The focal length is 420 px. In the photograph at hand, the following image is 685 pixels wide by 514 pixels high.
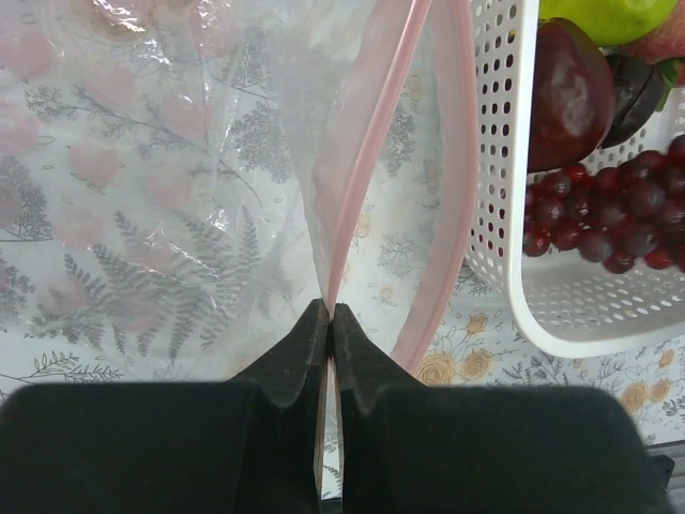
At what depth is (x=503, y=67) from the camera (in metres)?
0.219

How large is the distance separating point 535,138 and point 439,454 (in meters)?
0.249

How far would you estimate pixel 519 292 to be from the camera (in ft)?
0.766

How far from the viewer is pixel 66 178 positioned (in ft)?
0.740

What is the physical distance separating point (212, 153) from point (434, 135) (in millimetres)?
148

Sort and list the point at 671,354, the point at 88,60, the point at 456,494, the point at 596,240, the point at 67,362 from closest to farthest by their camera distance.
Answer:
the point at 456,494 < the point at 88,60 < the point at 67,362 < the point at 596,240 < the point at 671,354

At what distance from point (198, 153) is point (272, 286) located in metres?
0.095

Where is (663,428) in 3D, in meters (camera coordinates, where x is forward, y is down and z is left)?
(0.473, 0.191, -0.375)

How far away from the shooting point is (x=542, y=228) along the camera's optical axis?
0.924 ft

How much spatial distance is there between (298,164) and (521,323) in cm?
16.4

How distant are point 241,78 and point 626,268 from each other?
27.4 centimetres

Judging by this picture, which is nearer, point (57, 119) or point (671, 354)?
point (57, 119)

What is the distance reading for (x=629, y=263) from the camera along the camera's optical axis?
0.273 meters

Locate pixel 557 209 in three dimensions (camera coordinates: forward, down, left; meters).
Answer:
(0.272, -0.034, -0.146)

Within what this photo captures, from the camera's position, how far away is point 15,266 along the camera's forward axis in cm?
22.9

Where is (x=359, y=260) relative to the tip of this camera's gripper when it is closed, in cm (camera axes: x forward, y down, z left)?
(14.5, -1.8, -1.9)

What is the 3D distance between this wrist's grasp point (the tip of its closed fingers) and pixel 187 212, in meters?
0.141

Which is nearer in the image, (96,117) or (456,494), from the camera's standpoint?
(456,494)

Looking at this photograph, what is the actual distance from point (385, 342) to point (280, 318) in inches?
3.35

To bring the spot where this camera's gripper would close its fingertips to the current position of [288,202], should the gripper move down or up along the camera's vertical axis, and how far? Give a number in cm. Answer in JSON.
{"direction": "up", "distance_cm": 5.5}

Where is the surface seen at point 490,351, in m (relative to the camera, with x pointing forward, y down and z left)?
(0.357, 0.077, -0.134)

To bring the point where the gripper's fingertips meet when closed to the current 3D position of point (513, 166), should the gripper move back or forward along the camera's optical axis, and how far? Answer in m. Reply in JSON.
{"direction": "forward", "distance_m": 0.063}

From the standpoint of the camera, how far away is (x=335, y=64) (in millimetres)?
255

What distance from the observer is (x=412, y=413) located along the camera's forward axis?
32mm

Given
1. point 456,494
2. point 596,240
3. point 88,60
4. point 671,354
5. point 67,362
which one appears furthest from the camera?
point 671,354

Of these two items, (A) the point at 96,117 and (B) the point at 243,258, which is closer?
(A) the point at 96,117

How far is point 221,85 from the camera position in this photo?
23.8 centimetres
